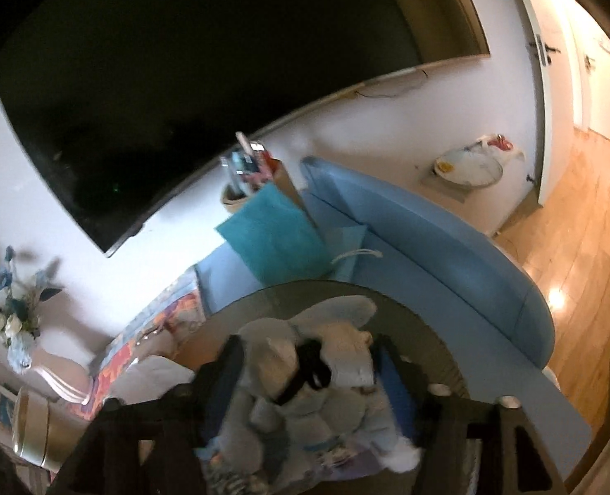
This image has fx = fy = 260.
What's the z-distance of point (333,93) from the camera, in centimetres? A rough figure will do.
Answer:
32 cm
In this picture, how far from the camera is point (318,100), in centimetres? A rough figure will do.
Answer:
32 cm
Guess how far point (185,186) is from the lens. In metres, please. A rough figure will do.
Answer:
0.30 m
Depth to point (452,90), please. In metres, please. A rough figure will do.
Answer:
0.52 m
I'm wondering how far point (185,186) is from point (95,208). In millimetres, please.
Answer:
133 mm
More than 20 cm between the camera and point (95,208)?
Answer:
yes
